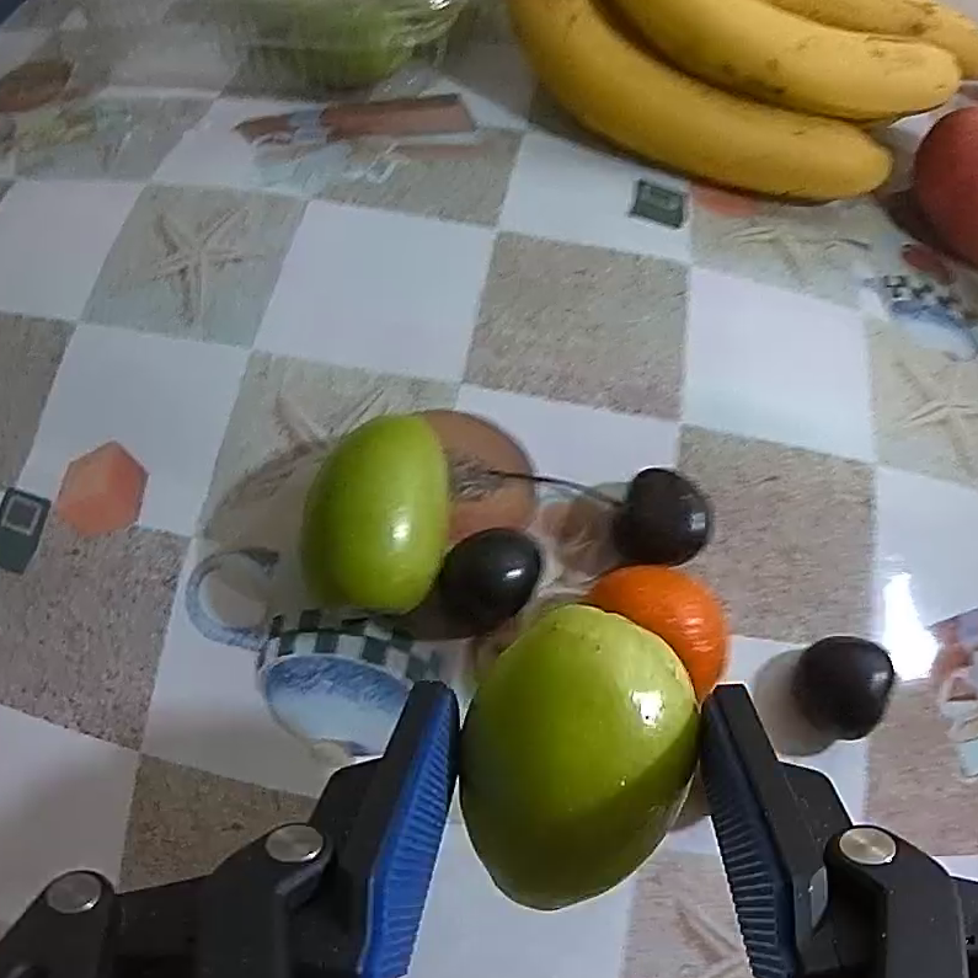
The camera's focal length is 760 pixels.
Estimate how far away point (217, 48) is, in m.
0.259
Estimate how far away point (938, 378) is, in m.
0.253
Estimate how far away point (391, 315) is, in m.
0.227
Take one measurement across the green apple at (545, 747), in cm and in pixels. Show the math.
Actual size ≈ 3.6 cm
Edges: (470, 709), (675, 812)
Size in the image = sqrt((675 - 470)^2 + (812 - 709)^2) = 229 px
